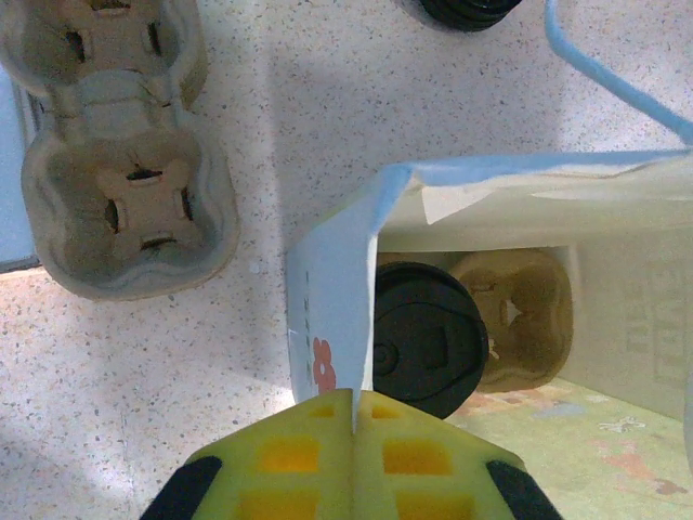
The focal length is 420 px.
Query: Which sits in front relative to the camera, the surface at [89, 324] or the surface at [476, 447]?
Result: The surface at [476, 447].
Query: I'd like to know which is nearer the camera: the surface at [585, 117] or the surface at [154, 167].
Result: The surface at [154, 167].
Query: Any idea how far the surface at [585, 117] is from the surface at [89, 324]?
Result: 18 in.
